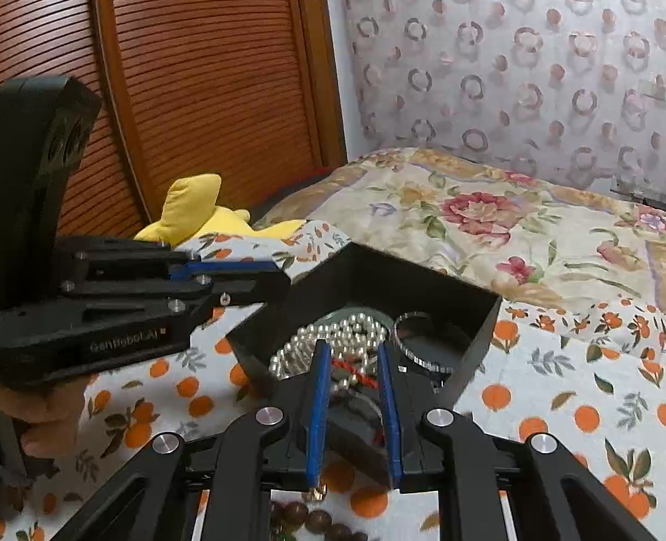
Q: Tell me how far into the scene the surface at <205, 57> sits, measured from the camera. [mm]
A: It's roughly 781 millimetres from the lens.
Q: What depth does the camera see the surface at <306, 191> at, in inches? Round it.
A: 43 inches or so.
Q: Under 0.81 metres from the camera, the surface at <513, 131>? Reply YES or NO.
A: NO
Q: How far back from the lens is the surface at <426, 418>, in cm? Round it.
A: Roughly 8 centimetres from the viewpoint.
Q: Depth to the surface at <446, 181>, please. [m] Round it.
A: I'd estimate 1.15 metres.
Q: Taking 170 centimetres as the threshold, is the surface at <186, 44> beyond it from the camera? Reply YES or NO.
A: NO
